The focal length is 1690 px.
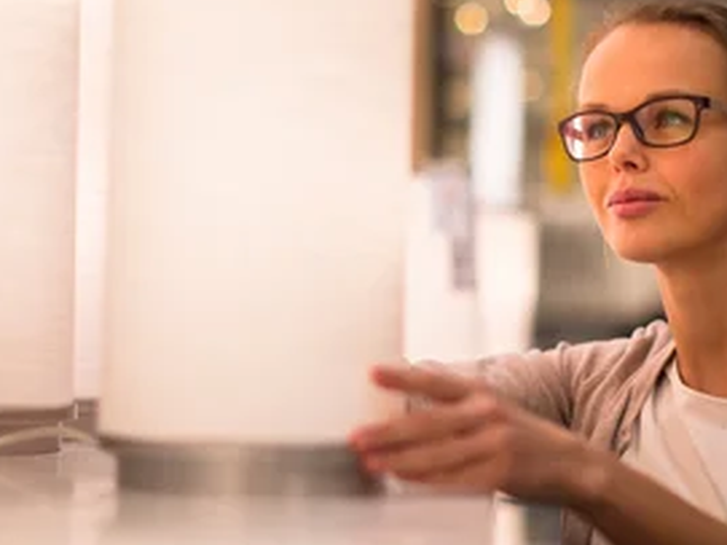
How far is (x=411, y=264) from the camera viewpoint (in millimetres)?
3128

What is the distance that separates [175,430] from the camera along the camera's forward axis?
1051 mm

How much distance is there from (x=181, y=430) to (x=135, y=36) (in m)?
0.25

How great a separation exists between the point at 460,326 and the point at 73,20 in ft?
5.97

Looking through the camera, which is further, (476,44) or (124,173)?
(476,44)

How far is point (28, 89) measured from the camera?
1423 millimetres

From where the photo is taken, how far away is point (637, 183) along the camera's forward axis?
1662mm

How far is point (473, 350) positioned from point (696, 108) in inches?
66.2

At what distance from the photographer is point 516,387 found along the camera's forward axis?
1.92 meters

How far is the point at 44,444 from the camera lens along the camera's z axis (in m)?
1.45

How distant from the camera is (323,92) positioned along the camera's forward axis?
40.9 inches

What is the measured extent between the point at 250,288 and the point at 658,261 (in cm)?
81

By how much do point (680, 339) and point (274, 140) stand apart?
2.91 ft

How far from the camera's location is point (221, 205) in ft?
3.38

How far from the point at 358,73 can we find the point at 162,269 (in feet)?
0.57

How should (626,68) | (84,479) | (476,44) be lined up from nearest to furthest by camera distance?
(84,479) < (626,68) < (476,44)

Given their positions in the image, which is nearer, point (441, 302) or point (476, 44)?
point (441, 302)

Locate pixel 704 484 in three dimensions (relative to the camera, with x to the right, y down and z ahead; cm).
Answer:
(34, 21, 169)

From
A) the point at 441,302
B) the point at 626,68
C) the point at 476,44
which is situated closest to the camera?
the point at 626,68

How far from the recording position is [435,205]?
11.0ft

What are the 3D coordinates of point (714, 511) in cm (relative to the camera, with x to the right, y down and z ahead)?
(35, 24, 167)

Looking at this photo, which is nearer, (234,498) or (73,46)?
(234,498)

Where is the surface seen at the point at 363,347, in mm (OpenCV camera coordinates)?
(0, 47, 1047)
